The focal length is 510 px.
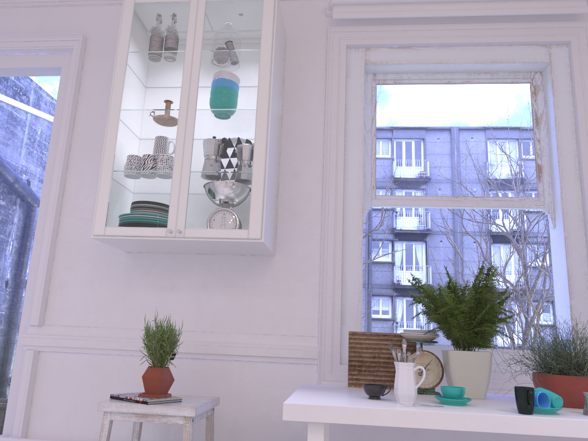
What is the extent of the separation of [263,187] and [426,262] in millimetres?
3973

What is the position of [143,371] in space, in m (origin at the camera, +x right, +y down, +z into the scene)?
(-0.77, 0.77, 2.61)

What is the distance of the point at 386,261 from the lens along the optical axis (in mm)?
5953

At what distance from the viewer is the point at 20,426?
102 inches

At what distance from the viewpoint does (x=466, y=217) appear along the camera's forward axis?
5.98m

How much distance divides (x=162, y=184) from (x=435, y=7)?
70.7 inches

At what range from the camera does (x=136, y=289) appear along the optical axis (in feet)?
8.92

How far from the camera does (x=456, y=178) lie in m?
2.84

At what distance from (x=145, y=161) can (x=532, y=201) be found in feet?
6.68

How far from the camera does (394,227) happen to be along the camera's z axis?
19.8 feet

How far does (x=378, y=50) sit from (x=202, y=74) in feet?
3.47

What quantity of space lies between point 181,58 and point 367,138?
111 centimetres

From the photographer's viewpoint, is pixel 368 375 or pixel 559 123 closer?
pixel 368 375

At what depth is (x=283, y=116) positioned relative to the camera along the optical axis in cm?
287

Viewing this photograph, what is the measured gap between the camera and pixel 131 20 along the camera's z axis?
2.65 metres

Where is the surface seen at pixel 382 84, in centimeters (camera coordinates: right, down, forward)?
(53, -81, 302)

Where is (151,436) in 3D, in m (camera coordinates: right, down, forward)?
(-0.71, 1.08, 2.54)

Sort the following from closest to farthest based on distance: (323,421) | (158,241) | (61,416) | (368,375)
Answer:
(323,421), (368,375), (158,241), (61,416)

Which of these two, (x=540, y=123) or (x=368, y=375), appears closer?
(x=368, y=375)

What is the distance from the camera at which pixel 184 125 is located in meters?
2.48

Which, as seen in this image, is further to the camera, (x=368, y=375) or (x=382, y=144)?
(x=382, y=144)

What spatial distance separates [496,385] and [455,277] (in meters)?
3.52

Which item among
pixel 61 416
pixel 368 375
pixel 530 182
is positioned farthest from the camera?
pixel 530 182
